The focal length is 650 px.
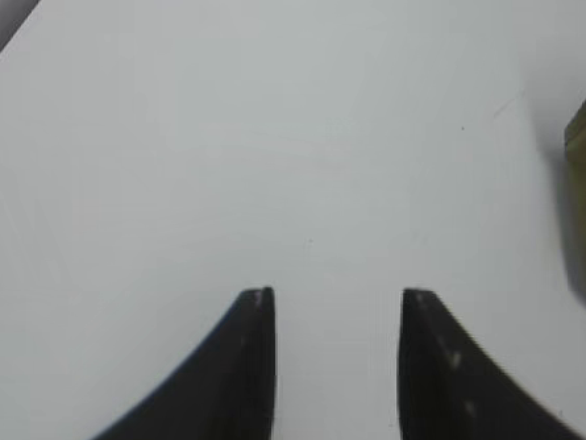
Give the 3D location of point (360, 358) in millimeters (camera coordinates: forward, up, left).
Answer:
(379, -79, -39)

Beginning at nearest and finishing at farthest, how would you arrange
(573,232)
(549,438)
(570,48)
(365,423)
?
(549,438), (365,423), (573,232), (570,48)

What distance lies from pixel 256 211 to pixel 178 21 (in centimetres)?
22.2

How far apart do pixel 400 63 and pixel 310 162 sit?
14.8 cm

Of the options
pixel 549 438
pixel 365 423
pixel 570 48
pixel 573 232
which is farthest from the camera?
pixel 570 48

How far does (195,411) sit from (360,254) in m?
0.35

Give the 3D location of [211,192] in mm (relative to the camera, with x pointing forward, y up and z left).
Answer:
(444, 19, 56)

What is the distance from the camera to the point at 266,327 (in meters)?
0.11

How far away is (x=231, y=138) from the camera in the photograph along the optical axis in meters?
0.48

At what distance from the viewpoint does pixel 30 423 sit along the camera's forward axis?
34.4 centimetres

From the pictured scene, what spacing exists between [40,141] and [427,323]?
41.4 centimetres

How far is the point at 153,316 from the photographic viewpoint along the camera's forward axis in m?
0.38

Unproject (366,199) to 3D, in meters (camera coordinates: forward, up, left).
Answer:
(0.453, 0.014, -0.052)

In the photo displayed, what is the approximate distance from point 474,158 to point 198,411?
1.428 ft

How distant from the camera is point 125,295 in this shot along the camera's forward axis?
15.39 inches

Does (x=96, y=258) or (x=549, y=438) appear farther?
(x=96, y=258)

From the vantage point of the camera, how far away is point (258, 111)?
499mm

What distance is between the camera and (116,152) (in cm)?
46.0

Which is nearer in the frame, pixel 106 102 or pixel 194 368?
pixel 194 368

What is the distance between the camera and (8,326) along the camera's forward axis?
0.38 m

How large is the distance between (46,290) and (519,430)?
0.36 meters

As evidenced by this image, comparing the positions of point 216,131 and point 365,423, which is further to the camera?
point 216,131

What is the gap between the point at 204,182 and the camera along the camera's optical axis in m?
0.45
